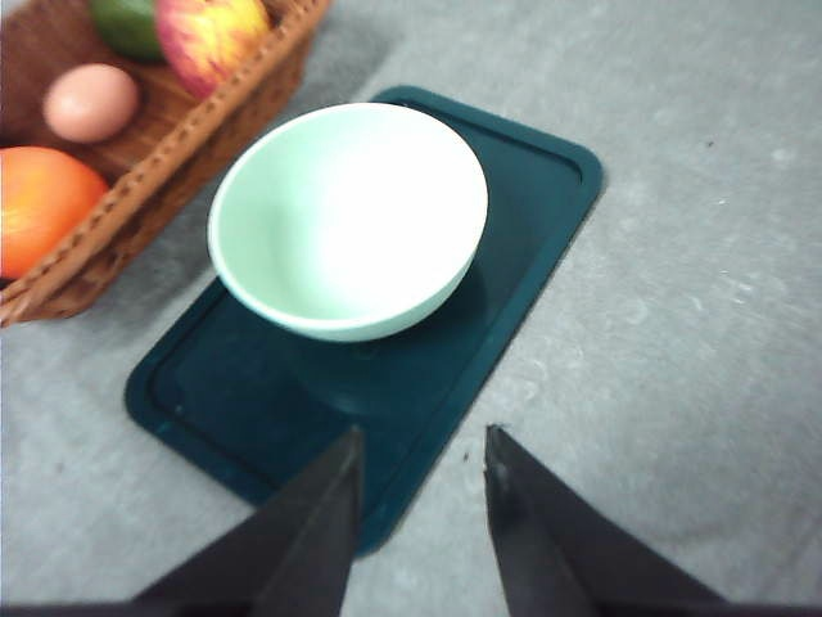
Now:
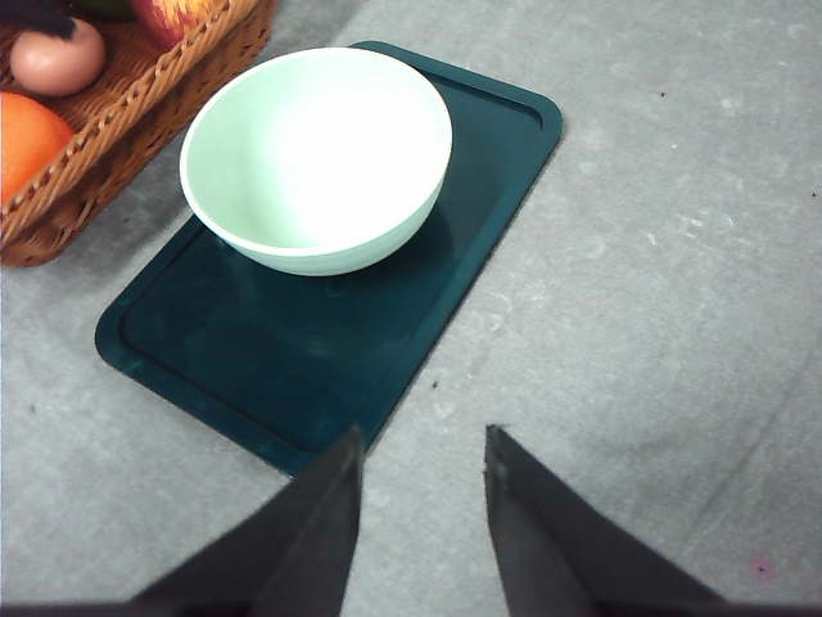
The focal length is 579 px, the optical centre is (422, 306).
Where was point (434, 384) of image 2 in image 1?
[465, 456]
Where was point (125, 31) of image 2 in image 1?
[158, 74]
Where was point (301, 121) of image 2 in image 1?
[333, 175]
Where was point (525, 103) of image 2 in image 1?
[564, 154]
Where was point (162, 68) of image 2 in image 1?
[194, 123]
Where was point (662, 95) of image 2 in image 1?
[709, 145]
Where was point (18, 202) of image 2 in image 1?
[50, 265]
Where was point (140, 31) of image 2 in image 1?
[173, 76]
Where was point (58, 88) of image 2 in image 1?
[91, 135]
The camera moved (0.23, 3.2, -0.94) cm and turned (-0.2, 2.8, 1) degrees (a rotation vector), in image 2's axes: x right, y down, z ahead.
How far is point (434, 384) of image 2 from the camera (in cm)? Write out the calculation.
Same point in image 1: (465, 456)
Lens distortion: small
Without the rotation = (465, 456) rotated by (0.2, -2.8, -1) degrees = (439, 453)
Disparity in y = 453 - 384 = 69 px
Pixels from centre = 453 - 306 = 147 px
Depth = (focal length × move down - pixels from centre × move ahead) / disparity = (579 × 3.2 - 147 × (-0.94)) / 69 = (1852.8 - (-138.18)) / 69 = 1990.98 / 69 = 28.9 cm
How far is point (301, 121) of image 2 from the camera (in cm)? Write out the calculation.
Same point in image 1: (333, 175)
Lens distortion: small
Without the rotation = (333, 175) rotated by (0.2, -2.8, -1) degrees = (301, 174)
Disparity in y = 174 - 121 = 53 px
Pixels from centre = 174 - 306 = -132 px
Depth = (focal length × move down - pixels from centre × move ahead) / disparity = (579 × 3.2 - (-132) × (-0.94)) / 53 = (1852.8 - 124.08) / 53 = 1728.72 / 53 = 32.6 cm
